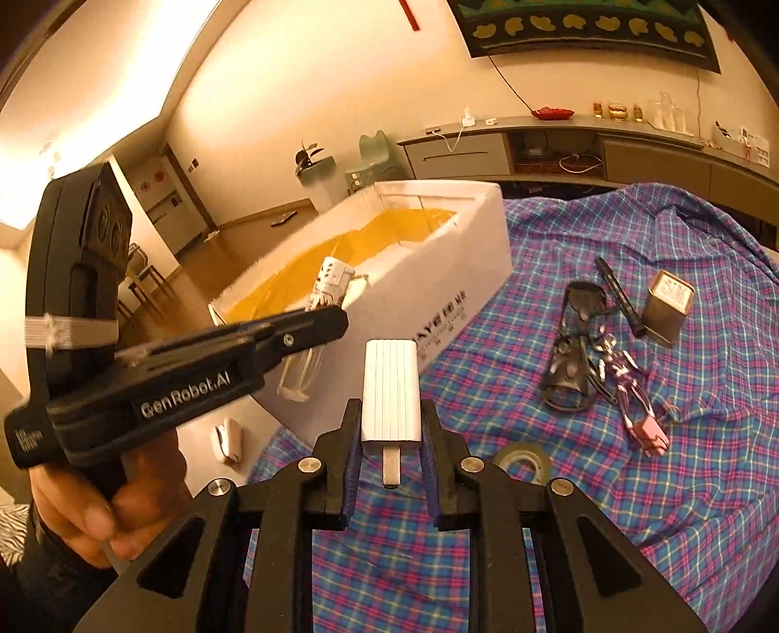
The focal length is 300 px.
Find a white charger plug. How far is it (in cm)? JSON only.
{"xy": [391, 392], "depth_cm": 10.9}
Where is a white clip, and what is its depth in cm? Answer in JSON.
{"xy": [229, 441], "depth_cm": 29.7}
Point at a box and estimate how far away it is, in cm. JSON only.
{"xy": [453, 253], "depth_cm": 26.1}
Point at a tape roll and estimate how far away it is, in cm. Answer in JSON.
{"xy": [526, 456], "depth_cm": 19.9}
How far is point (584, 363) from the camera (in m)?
0.213
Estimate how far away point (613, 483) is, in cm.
15.0
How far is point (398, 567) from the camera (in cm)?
16.4
